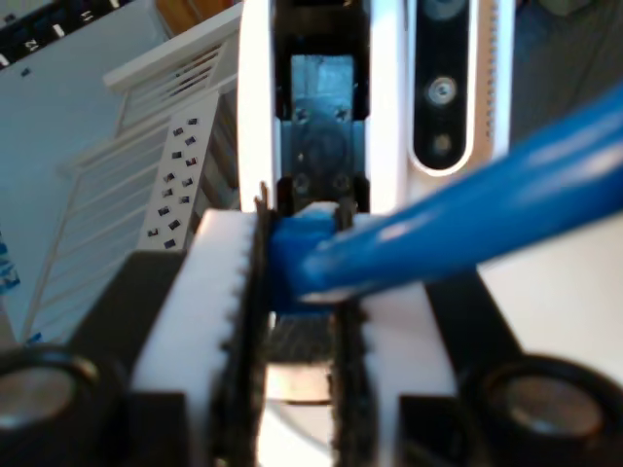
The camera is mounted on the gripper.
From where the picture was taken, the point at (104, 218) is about 9.1 feet away.
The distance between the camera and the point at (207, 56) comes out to 9.4 feet.
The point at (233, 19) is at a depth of 9.1 feet.
